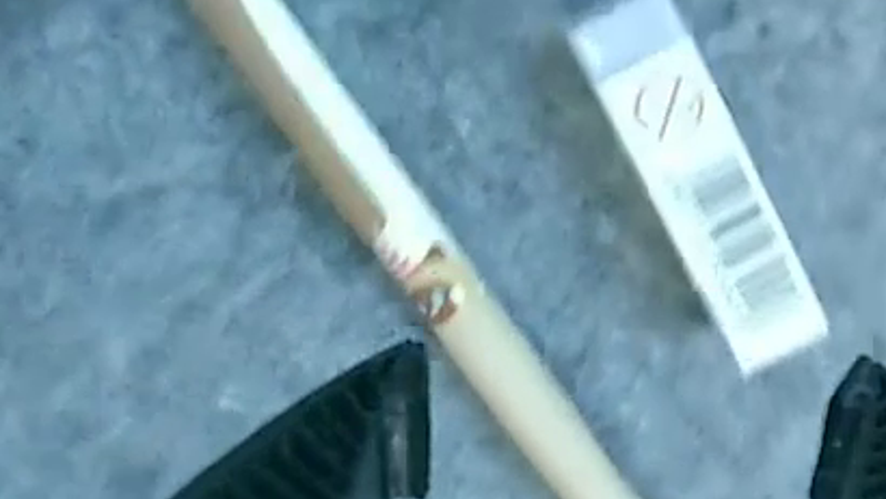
Query: Where along the depth axis is the tan pen seen at (368, 189), counting from the camera? [cm]
Result: around 15.2 cm
Query: the small white eraser seen at (705, 178) how wide
[cm]
Result: around 1.6 cm
Query: Could you tell me how long the small white eraser seen at (705, 178) is in the real world? [cm]
Result: around 6.2 cm
Query: What's the range from the camera to the small white eraser seen at (705, 178)? [cm]
Result: around 14.6 cm
